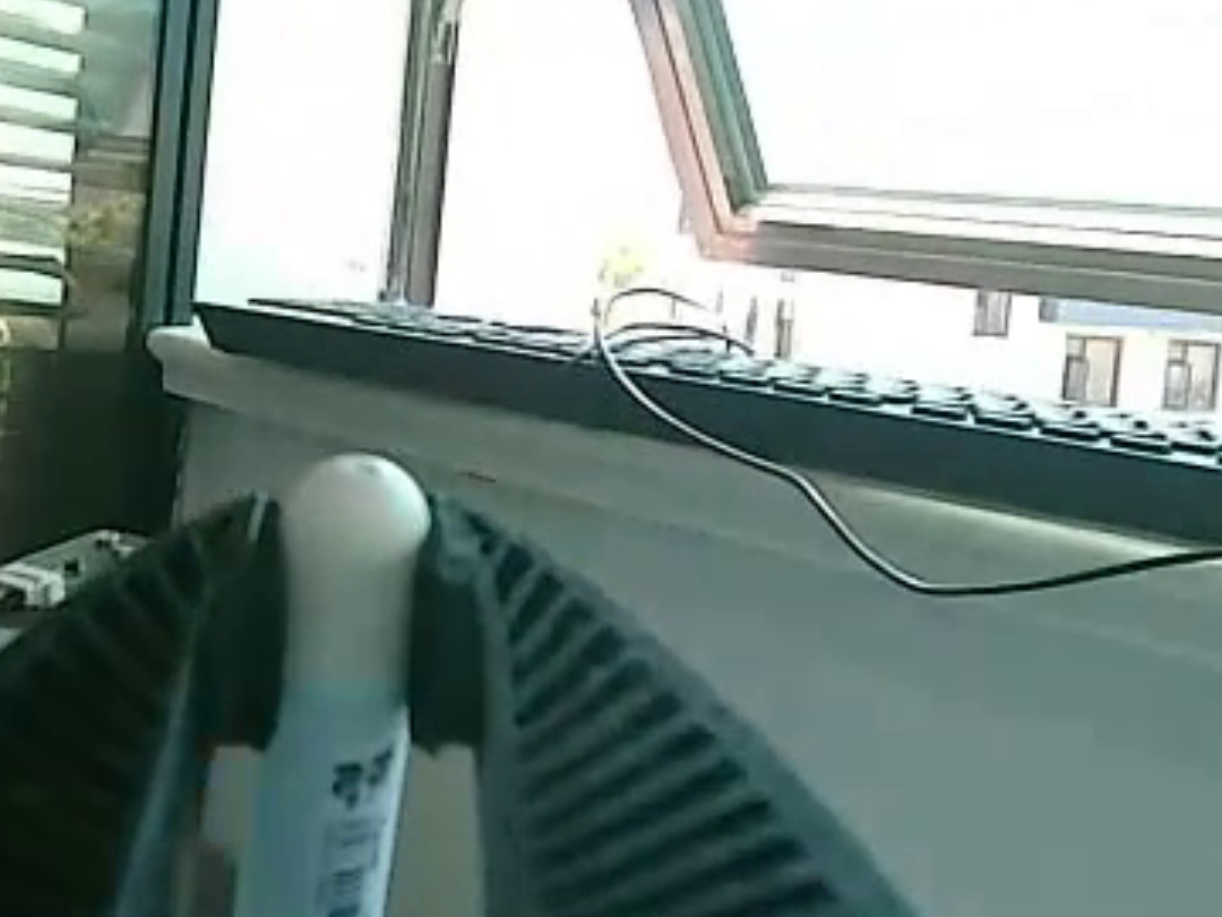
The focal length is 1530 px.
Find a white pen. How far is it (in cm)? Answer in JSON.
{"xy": [327, 786], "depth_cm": 12.7}
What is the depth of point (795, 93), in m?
1.057
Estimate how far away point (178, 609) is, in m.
0.112
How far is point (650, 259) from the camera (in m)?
1.100
